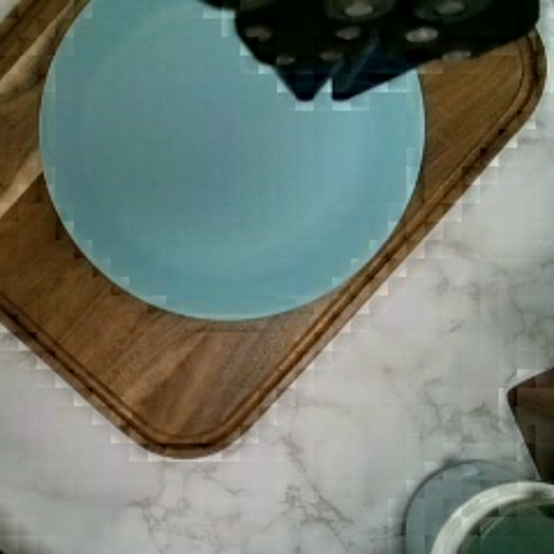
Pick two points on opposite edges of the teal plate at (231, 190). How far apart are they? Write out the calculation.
True span ≈ 24.5 cm
Opposite edges: (42, 107), (394, 227)
Apparent span = √((394 − 42)² + (227 − 107)²) = 372 px
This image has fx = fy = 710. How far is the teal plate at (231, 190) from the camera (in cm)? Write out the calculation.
Distance = focal length × true span / apparent span = 710 × 24.5 / 372 = 46.8 cm
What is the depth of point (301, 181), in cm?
47.7
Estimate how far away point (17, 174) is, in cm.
50.3
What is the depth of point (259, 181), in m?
0.48
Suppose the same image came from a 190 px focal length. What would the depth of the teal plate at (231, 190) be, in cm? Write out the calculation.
Distance = focal length × true span / apparent span = 190 × 24.5 / 372 = 12.5 cm
